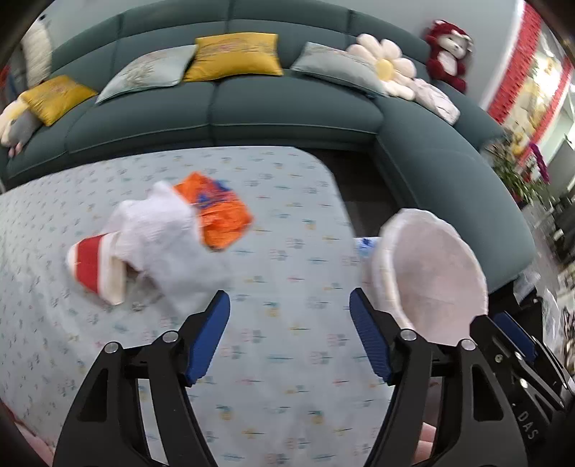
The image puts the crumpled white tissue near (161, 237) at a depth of 221 millimetres.
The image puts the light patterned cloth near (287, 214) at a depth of 325 millimetres.
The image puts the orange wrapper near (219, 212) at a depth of 282 millimetres.
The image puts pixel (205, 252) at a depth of 242 millimetres.
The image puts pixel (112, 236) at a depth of 199 millimetres.
